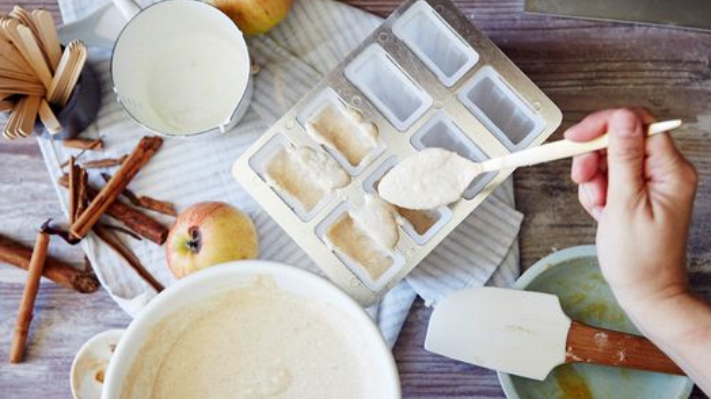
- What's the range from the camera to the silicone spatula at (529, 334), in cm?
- 91.4 cm
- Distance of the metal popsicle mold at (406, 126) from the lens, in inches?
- 36.3 in
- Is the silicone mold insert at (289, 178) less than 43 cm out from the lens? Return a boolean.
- false
